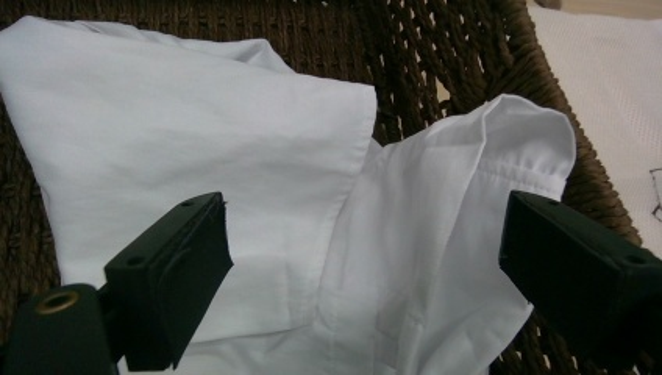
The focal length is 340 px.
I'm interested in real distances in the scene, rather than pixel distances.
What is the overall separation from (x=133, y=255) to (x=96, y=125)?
0.100m

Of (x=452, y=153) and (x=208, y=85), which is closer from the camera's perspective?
(x=452, y=153)

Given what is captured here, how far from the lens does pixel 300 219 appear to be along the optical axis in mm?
165

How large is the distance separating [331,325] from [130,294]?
0.320 ft

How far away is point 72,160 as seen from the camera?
0.132 metres

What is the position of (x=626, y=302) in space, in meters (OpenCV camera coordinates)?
(0.054, 0.021, 0.061)

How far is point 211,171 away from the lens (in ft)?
0.493

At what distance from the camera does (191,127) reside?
0.147 m

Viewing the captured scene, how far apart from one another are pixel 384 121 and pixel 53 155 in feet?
0.599

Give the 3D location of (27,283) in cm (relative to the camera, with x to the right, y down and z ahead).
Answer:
(-13.9, 4.4, 15.4)

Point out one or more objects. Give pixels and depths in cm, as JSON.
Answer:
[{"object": "white shirt", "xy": [195, 125], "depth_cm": 14.8}, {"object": "dark wicker basket", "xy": [437, 47], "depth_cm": 18.8}]

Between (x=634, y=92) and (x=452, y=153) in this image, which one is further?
(x=634, y=92)

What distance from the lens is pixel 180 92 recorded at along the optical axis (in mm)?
149

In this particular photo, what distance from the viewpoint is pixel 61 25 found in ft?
0.472

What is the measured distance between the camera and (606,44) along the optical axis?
353 millimetres

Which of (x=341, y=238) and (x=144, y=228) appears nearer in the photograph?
(x=144, y=228)

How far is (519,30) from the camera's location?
14.2cm

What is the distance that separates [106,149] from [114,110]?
0.055 feet
